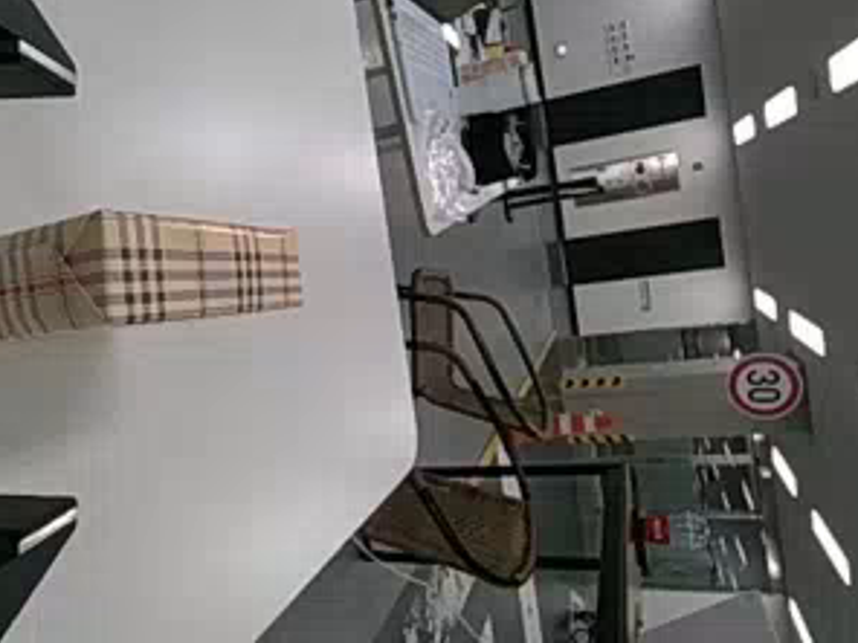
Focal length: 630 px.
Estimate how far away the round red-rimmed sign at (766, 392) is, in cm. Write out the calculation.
Actual span ≈ 44.5 cm
Opposite edges: (766, 354), (766, 418)
Apparent span = 418 - 354 = 64 px
Distance from the camera = focal length * actual span / apparent span = 630 * 44.5 / 64 = 438.0 cm
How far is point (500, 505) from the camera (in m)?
1.592
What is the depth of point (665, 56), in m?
8.967
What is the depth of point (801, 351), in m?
6.870
